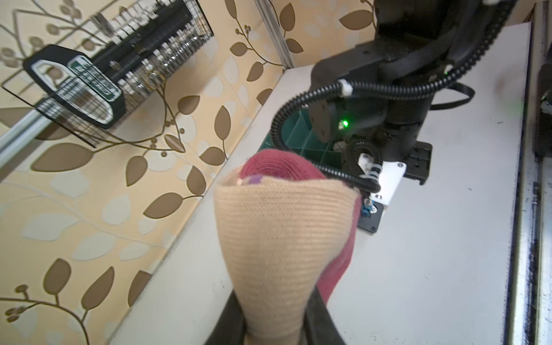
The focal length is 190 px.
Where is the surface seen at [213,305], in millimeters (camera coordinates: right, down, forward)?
(-143, 286, 440)

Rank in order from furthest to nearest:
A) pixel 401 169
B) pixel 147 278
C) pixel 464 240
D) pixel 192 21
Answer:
pixel 147 278 > pixel 192 21 > pixel 464 240 > pixel 401 169

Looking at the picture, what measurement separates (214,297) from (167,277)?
0.199 metres

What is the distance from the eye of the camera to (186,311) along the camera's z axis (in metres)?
0.468

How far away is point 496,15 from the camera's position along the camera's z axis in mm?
130

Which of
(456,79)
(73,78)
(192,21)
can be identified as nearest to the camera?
(456,79)

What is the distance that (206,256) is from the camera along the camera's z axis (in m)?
0.528

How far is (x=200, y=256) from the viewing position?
537 mm

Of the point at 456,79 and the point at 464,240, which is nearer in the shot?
the point at 456,79

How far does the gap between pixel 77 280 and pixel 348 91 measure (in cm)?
73.3

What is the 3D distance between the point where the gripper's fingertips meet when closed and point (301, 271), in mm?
31

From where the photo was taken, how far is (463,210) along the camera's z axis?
313 mm

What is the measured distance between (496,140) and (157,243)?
86.6 centimetres

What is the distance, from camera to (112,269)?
1.777 feet

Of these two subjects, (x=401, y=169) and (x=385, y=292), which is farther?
(x=385, y=292)

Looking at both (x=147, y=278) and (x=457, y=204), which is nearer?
(x=457, y=204)

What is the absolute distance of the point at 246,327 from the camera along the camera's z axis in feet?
0.227

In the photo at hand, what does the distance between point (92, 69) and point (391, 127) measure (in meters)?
0.483

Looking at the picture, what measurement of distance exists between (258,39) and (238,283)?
89.4 centimetres

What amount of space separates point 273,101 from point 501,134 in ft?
2.103

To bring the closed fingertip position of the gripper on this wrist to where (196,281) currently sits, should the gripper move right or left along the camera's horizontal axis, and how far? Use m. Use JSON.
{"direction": "left", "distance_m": 0.204}

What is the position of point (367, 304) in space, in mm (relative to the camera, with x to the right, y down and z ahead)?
(148, 199, 309)

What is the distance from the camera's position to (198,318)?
0.442 meters

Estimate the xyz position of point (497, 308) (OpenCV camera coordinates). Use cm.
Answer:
(28.4, 16.3, 24.6)

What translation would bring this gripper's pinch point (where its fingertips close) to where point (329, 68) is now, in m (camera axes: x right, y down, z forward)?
(0.047, -0.135, 0.073)

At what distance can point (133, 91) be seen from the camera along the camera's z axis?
388 millimetres

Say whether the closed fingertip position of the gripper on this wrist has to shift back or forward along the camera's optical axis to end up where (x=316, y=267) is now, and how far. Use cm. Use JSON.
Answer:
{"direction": "back", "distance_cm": 2.0}
